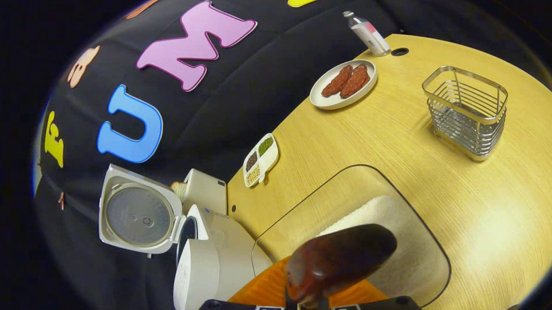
Query: Between the spot at x=432, y=86 and the spot at x=328, y=98, what's the distance (cm)? A rough figure will do.
Result: Around 27 cm.
Query: Depth reading at the spot at x=328, y=98 (cm)? A rough figure will do.
Result: Around 46 cm.
Query: Tell which is farther away: the spot at x=241, y=82 or the spot at x=432, y=86.
Result: The spot at x=241, y=82.
